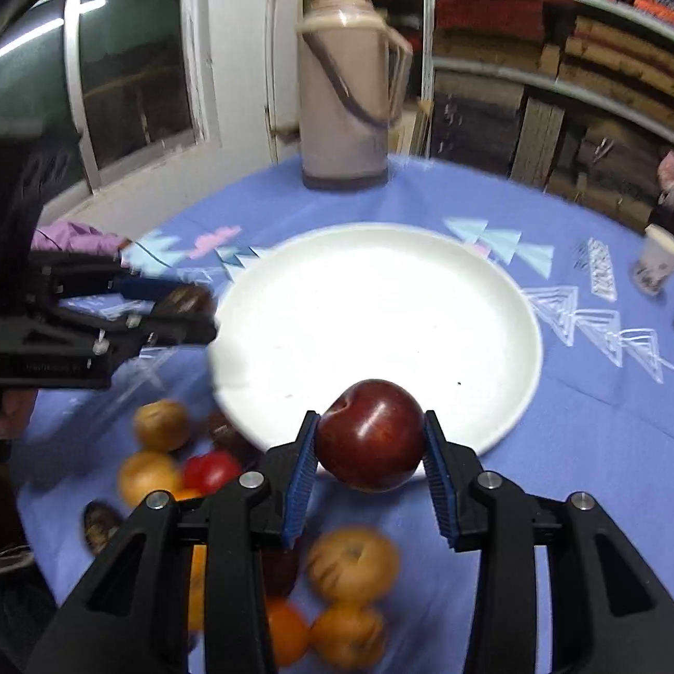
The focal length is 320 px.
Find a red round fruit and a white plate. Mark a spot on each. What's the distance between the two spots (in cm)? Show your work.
Red round fruit: at (369, 436), depth ≈ 10.4 cm
White plate: at (343, 305), depth ≈ 28.1 cm
Difference across the image ≈ 6.8 cm
Depth difference = 28.1 − 10.4 = 17.7 cm
Total distance = √(difference across the image² + depth difference²) = √(6.8² + 17.7²) = 19.0 cm
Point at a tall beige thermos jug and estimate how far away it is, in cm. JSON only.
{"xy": [349, 99], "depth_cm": 35.7}
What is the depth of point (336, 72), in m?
0.332
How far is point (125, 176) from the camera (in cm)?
88.8
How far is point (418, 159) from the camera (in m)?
0.600
